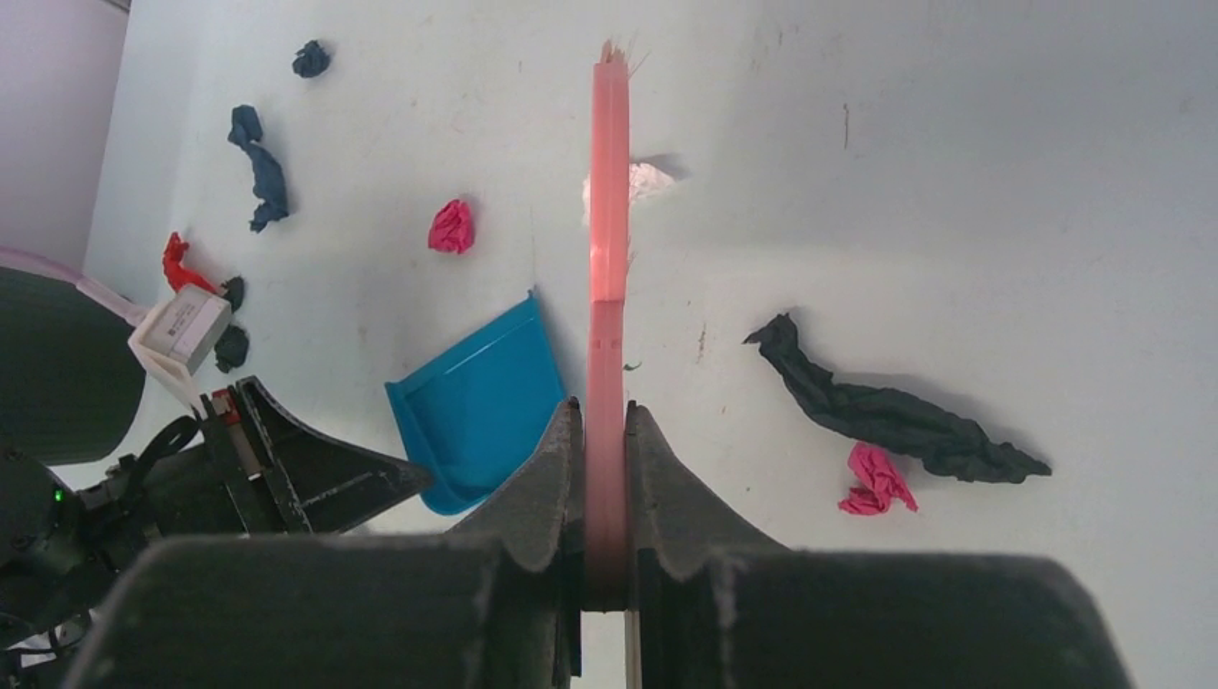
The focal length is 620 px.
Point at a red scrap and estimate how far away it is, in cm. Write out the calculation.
Location: (450, 237)
Opposite edges: (451, 201), (451, 251)
Size in the image = 251 - 201 = 50 px
True size ≈ 3.6 cm
Distance from the camera = focal length * true size / size in the image = 620 * 3.6 / 50 = 44.6 cm
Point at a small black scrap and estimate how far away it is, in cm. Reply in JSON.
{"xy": [310, 63], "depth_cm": 55.3}
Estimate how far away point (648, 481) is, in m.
0.098
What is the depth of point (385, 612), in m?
0.032
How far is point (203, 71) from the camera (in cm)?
66.0
